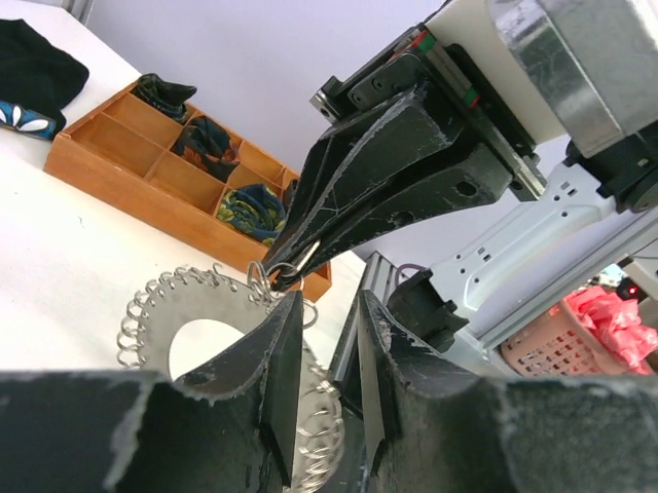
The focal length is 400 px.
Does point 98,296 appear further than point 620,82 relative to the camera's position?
Yes

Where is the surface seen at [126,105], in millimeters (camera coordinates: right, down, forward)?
(-281, -190, 537)

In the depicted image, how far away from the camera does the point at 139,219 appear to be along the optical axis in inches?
17.81

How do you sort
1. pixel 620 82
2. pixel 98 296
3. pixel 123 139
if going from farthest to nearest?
pixel 123 139
pixel 98 296
pixel 620 82

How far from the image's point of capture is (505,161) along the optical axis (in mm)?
141

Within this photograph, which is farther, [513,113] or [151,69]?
[151,69]

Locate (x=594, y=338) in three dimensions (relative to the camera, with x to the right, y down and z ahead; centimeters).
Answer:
(48.5, 17.3, 74.2)

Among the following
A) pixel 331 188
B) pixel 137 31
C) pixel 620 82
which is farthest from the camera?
pixel 137 31

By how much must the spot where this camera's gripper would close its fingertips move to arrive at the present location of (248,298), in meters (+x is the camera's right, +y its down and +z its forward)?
(-0.039, 0.006, 0.043)

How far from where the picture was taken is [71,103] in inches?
20.44

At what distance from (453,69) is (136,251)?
1.264ft

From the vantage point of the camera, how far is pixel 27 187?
15.24 inches

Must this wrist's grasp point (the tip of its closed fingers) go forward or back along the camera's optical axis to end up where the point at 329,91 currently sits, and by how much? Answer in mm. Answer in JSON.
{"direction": "forward", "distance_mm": 50}

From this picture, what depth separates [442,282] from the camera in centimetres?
45.4

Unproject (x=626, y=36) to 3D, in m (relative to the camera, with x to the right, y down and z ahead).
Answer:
(0.060, -0.043, 0.081)

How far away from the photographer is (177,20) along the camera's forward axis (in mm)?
714

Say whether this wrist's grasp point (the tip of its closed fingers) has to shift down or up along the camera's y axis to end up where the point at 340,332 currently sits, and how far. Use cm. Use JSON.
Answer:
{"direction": "down", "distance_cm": 10.0}

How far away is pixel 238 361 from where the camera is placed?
0.08 m

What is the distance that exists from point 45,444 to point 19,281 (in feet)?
1.22

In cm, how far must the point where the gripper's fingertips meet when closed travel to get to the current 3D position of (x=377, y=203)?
4.6

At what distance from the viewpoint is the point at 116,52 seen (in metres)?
0.76

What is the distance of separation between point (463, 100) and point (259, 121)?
67.4 centimetres

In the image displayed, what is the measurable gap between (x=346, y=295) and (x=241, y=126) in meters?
0.39

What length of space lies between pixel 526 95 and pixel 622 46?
47mm

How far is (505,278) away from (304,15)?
537mm

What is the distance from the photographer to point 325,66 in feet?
2.27

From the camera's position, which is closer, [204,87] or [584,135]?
[584,135]
